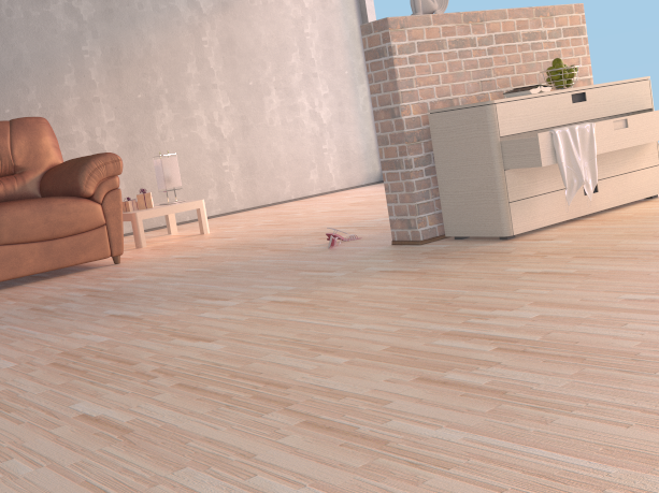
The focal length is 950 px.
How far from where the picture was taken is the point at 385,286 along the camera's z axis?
11.5ft

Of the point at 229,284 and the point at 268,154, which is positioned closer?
the point at 229,284

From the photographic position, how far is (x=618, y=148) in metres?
4.24

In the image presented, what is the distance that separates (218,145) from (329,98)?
1.25 meters

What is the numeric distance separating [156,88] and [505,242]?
430cm

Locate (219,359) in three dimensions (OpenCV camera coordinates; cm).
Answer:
(-31, 32, 275)

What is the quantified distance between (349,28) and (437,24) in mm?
4409

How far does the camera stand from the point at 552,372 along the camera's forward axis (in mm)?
2115

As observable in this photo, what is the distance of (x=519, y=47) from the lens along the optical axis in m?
4.82

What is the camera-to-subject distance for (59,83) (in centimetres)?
715

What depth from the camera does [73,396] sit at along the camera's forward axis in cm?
258

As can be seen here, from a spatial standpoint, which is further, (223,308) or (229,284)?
(229,284)

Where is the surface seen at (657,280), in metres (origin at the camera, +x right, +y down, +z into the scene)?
(0.99, 0.10, 2.87)

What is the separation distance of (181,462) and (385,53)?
2.83 metres

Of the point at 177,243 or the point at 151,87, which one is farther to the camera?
the point at 151,87

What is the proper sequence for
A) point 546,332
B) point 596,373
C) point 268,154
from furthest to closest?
point 268,154 → point 546,332 → point 596,373

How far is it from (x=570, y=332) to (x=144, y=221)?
5564mm

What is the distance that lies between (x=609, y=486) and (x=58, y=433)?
4.33 ft

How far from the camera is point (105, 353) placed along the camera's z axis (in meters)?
3.08

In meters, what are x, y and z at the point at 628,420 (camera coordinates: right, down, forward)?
(0.55, 0.32, 1.74)

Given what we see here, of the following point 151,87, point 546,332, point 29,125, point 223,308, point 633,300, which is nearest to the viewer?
point 546,332

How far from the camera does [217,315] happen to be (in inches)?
136

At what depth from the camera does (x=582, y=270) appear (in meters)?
3.22
